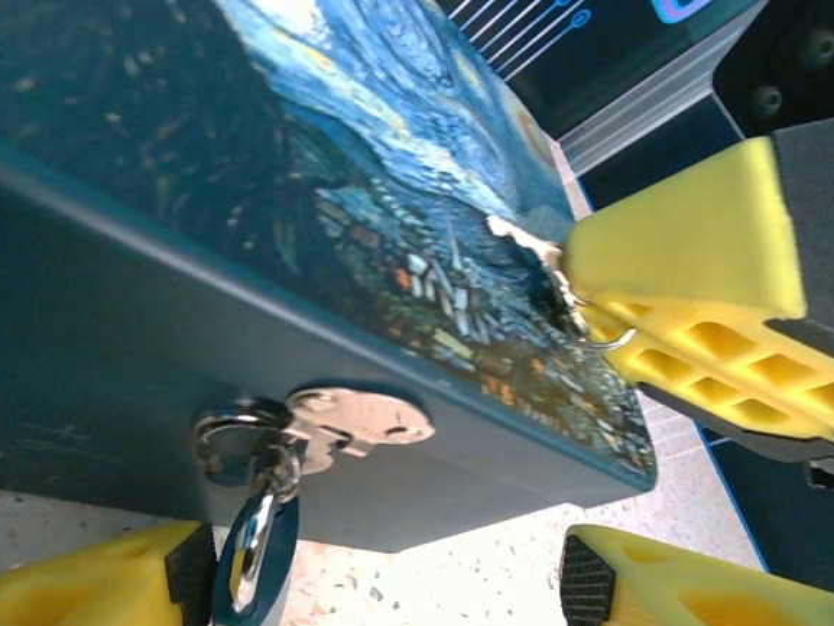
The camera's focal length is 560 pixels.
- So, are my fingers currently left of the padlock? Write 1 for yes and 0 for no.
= 0
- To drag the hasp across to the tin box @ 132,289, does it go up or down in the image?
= up
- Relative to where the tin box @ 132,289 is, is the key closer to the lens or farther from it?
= farther
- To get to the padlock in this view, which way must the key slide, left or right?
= left
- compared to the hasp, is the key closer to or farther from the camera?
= farther
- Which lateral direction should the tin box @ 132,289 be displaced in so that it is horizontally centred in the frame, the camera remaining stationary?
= right
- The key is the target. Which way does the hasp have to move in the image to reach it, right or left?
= right
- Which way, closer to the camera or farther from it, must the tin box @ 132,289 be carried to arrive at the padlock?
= farther
